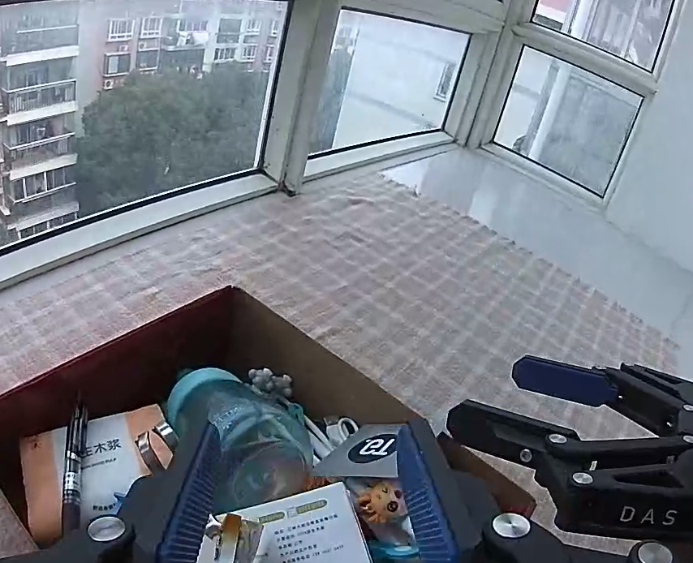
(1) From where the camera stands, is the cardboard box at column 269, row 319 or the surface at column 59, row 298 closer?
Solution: the cardboard box at column 269, row 319
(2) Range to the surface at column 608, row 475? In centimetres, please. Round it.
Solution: 14 cm
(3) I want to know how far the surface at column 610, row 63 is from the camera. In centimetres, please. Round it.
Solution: 106 cm
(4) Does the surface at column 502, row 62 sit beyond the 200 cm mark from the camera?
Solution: no
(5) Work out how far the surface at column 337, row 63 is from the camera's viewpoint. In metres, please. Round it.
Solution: 0.82 m
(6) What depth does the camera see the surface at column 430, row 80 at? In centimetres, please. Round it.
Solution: 114 cm
